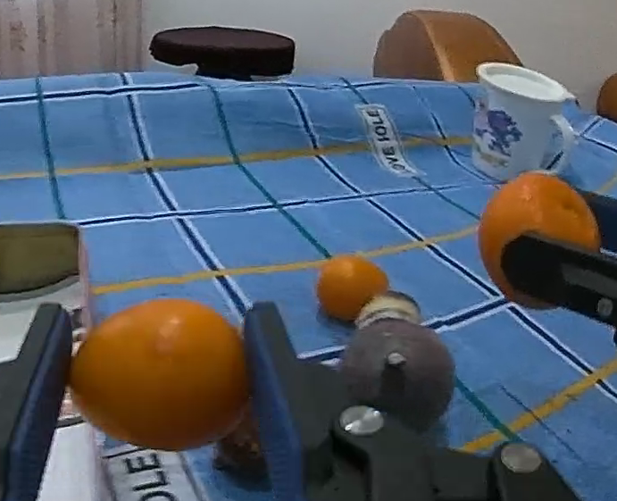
Q1. Ranking the surface at column 394, row 235 and the surface at column 287, row 70 by distance from the camera, which comes out farther?
A: the surface at column 287, row 70
B: the surface at column 394, row 235
A1. A

Q2. Ranking the surface at column 1, row 380 and the surface at column 443, row 169 by distance from the camera, which comes out farther?
A: the surface at column 1, row 380
B: the surface at column 443, row 169
A2. B

Q3. Ranking the surface at column 499, row 1 and the surface at column 45, row 104 by distance from the camera, which comes out farther?
A: the surface at column 45, row 104
B: the surface at column 499, row 1
A3. B

Q4. How far apart, point to point, are the surface at column 443, row 169 and the surface at column 394, row 235?
A: 4.0 cm
B: 17.1 cm
C: 8.3 cm
A4. B

